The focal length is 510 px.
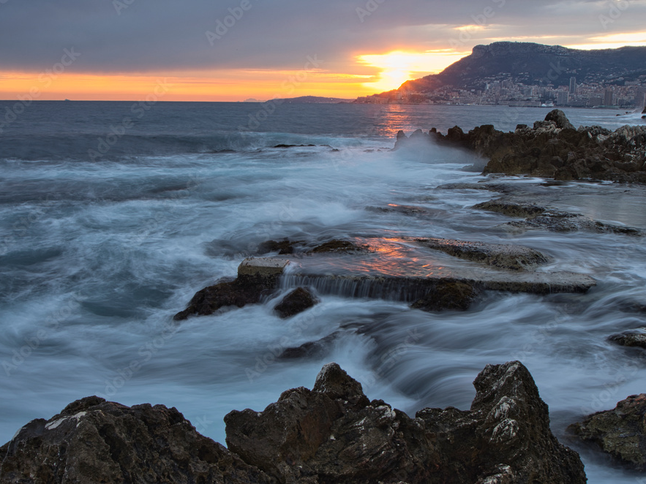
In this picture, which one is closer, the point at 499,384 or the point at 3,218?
the point at 499,384

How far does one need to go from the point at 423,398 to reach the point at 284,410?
245cm

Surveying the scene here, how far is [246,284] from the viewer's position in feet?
24.4

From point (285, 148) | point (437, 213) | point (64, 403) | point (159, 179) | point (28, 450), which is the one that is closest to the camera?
point (28, 450)

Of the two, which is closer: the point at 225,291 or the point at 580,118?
the point at 225,291

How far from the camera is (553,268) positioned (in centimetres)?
764

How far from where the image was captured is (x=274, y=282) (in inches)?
290

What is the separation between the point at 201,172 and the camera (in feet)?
71.2

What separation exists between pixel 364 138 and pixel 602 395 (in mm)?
39035

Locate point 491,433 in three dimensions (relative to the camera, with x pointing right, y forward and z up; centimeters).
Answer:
(99, 299, -112)

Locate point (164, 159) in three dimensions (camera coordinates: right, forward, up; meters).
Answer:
(-8.36, 27.02, 4.39)

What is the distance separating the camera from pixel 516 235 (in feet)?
31.4

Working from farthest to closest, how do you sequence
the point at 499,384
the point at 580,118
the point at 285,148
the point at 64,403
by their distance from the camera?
the point at 580,118
the point at 285,148
the point at 64,403
the point at 499,384

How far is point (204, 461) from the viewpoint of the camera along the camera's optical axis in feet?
8.90

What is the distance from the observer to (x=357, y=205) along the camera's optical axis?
13.5 metres

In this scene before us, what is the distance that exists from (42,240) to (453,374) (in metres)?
9.60

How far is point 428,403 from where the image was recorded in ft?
16.0

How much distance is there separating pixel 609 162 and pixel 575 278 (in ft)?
35.2

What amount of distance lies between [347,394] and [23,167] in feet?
78.3

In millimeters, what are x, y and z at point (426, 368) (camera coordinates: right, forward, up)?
(1109, 5497, -1357)

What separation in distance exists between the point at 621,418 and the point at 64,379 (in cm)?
563

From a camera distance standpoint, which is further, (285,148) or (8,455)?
(285,148)

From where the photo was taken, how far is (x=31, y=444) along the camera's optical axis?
2581 mm
